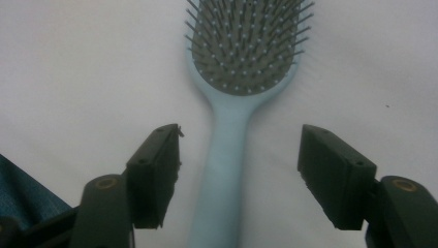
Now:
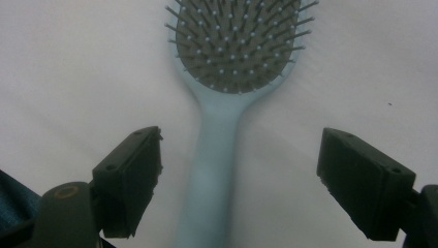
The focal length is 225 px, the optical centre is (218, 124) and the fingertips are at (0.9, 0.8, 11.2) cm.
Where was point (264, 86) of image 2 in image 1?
[271, 88]
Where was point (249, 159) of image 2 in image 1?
[258, 160]
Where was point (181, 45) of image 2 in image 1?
[196, 53]
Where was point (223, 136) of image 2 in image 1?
[234, 136]
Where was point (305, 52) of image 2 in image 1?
[305, 60]
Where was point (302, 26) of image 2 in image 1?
[301, 35]
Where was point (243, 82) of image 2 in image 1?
[251, 84]
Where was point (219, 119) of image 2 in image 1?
[230, 120]
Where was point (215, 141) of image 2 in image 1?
[226, 140]
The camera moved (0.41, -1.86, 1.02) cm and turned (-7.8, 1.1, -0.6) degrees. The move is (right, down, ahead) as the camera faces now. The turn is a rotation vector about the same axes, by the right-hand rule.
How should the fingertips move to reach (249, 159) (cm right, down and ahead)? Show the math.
Same point in image 1: (258, 160)
Lens distortion: small
Without the rotation = (258, 160) rotated by (7.8, -1.1, 0.6) degrees = (253, 129)
Disparity in y = 129 - 159 = -30 px
Pixels from centre = 129 - 124 = 5 px
Depth = (focal length · move down - pixels from centre · move ahead) / disparity = (225 · (-1.86) - 5 · 1.02) / (-30) = (-418.5 - 5.1) / (-30) = -423.6 / (-30) = 14.1 cm
Right of the camera = (x - centre x) · depth / focal length = (249 - 218) · 14.1 / 225 = 1.9 cm
Down from the camera = (y - centre y) · depth / focal length = (159 - 124) · 14.1 / 225 = 2.2 cm
From the fingertips = (right, down, depth) - fingertips = (1.9, 2.2, 14.1) - (0.9, 0.8, 11.2) = (1.0, 1.4, 2.9) cm
Between the fingers? no
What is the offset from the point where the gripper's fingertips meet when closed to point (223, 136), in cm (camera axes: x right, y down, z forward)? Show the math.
Same point in image 1: (234, 136)
Lens distortion: small
Without the rotation = (234, 136) rotated by (7.8, -1.1, 0.6) degrees = (230, 105)
Disparity in y = 105 - 136 = -31 px
Pixels from centre = 105 - 124 = -19 px
Depth = (focal length · move down - pixels from centre · move ahead) / disparity = (225 · (-1.86) - (-19) · 1.02) / (-31) = (-418.5 - (-19.38)) / (-31) = -399.12 / (-31) = 12.9 cm
Right of the camera = (x - centre x) · depth / focal length = (223 - 218) · 12.9 / 225 = 0.3 cm
Down from the camera = (y - centre y) · depth / focal length = (136 - 124) · 12.9 / 225 = 0.7 cm
From the fingertips = (right, down, depth) - fingertips = (0.3, 0.7, 12.9) - (0.9, 0.8, 11.2) = (-0.6, -0.1, 1.7) cm
Between the fingers? no
